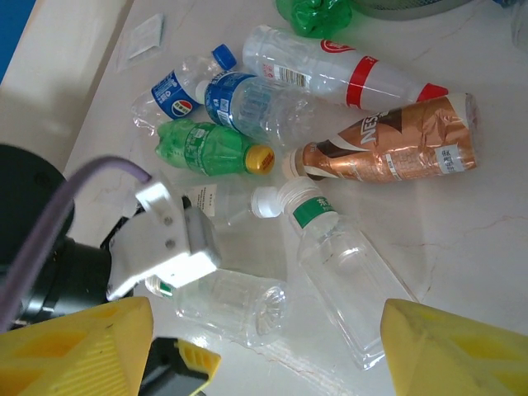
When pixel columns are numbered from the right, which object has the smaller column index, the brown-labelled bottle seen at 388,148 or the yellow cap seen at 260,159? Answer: the brown-labelled bottle
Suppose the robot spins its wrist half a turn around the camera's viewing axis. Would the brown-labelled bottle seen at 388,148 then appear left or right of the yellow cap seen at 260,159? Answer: left
